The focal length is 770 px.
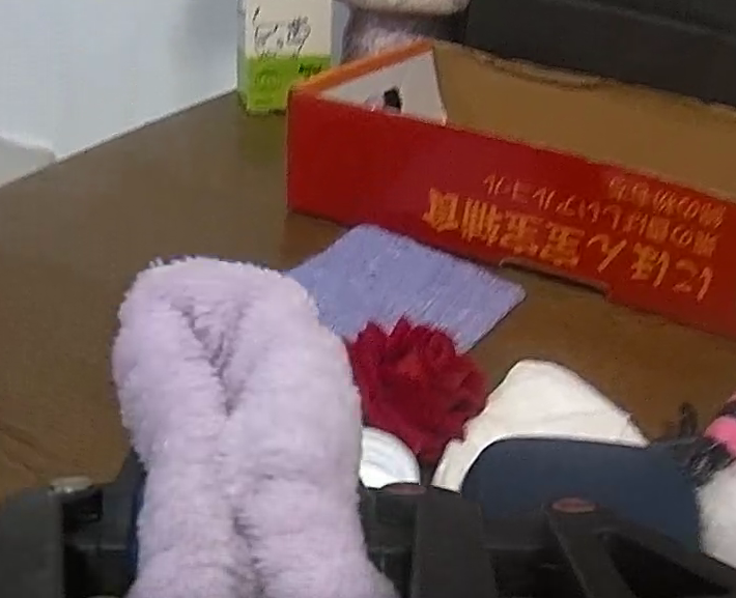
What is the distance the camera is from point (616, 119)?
561 millimetres

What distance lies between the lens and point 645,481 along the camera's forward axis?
21.3cm

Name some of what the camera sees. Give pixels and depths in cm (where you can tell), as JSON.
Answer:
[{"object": "red box", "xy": [578, 196], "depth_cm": 36.9}, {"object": "red fabric flower", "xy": [412, 385], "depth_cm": 25.3}, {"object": "white jar lid", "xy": [388, 457]}, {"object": "lilac knitted cloth", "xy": [401, 290], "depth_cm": 36.4}, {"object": "fluffy lilac headband", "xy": [237, 435], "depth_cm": 10.3}, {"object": "dark blue pouch", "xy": [568, 471], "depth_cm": 21.5}]

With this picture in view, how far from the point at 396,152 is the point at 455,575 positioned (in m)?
0.341

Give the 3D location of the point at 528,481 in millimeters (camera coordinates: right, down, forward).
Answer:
(46, 51, 212)

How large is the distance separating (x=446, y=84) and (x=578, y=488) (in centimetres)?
45.7

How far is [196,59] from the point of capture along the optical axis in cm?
83.0

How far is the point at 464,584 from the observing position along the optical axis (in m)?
0.076

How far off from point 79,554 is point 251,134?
20.28 inches

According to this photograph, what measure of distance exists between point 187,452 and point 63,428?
0.183 meters

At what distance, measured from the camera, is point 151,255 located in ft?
1.271

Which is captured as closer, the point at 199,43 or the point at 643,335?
the point at 643,335

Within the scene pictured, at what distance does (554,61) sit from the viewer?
575 millimetres

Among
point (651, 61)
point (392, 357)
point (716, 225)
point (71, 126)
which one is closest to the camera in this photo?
point (392, 357)

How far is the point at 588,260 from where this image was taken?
38.2 centimetres

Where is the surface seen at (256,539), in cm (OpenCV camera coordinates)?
(-1.3, 3.0, 9.1)

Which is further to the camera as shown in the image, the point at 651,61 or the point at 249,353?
the point at 651,61

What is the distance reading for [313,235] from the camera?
0.423m
